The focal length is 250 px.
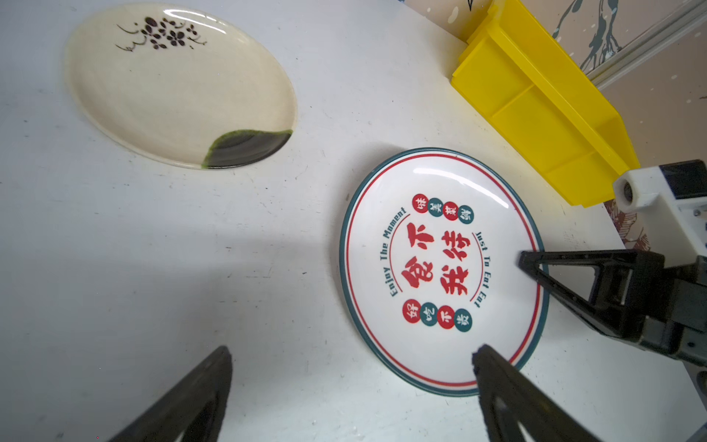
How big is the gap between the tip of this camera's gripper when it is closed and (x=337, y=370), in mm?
100

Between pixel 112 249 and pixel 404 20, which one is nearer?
pixel 112 249

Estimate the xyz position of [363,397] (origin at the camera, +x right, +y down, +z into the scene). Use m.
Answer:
(0.008, 0.123, 0.180)

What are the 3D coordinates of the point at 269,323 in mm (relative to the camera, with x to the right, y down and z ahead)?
(-56, 69, 169)

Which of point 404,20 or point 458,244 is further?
point 404,20

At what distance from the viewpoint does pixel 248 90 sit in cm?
23.5

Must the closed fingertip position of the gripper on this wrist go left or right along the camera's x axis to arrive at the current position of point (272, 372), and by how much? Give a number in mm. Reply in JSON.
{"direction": "left", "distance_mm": 51}

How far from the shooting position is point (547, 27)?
559 millimetres

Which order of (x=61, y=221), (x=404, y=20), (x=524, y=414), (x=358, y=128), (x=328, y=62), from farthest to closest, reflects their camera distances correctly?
(x=404, y=20)
(x=328, y=62)
(x=358, y=128)
(x=61, y=221)
(x=524, y=414)

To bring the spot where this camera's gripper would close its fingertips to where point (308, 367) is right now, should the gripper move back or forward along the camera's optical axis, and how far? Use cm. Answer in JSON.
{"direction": "forward", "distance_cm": 7.5}

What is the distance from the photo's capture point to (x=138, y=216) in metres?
0.158

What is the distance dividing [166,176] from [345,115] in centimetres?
18.3

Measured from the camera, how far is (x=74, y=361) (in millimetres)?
123

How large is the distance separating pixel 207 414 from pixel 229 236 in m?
0.115

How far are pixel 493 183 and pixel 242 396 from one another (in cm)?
27.0

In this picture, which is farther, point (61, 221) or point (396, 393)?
point (396, 393)

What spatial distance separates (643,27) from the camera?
0.568m

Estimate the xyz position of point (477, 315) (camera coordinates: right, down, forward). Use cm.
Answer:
(11.7, 8.6, 23.1)

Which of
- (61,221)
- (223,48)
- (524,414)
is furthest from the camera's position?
(223,48)

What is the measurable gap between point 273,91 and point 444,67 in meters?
0.353

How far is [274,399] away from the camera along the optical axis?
156mm

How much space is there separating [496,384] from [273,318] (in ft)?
0.450

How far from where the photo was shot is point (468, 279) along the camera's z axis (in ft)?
0.793

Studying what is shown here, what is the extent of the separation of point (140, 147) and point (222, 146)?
5.1 centimetres

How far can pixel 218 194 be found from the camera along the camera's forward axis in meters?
0.186

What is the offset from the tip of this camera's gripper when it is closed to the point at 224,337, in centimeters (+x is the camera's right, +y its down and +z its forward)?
(-8.0, 2.1, 6.0)

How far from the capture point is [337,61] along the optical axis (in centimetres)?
31.4
